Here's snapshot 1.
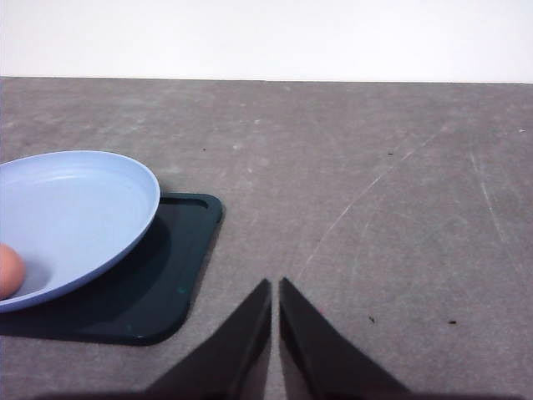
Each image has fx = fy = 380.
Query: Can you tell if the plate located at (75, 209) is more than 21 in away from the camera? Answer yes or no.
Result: No
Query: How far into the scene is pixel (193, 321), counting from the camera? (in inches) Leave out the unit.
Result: 10.0
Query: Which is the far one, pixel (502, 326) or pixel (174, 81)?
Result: pixel (174, 81)
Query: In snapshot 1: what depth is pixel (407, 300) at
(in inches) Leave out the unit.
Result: 10.5
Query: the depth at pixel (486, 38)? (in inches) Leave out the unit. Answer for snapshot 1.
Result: 25.0
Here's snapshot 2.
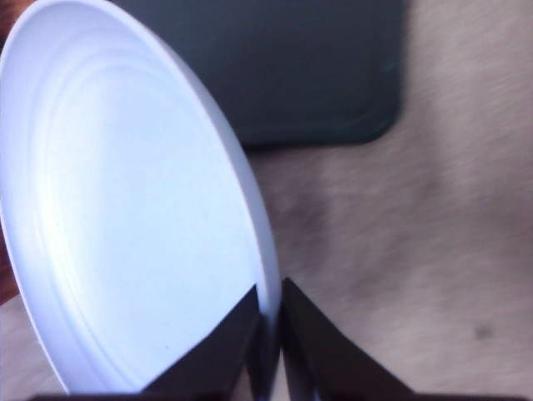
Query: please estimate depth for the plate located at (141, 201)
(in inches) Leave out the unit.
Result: 6.5
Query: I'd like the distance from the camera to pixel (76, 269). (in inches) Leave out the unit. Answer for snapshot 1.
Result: 11.3
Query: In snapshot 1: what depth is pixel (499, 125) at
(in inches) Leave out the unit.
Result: 20.4
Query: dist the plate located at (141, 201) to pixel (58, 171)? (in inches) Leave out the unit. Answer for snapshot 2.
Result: 2.8
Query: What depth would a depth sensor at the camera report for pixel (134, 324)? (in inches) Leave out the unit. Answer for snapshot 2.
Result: 7.5
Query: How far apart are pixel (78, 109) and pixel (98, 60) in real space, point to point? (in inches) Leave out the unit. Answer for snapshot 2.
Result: 1.4
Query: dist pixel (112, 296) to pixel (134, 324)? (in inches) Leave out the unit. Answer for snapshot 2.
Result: 0.8
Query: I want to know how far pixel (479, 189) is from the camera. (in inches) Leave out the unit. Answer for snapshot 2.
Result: 6.8
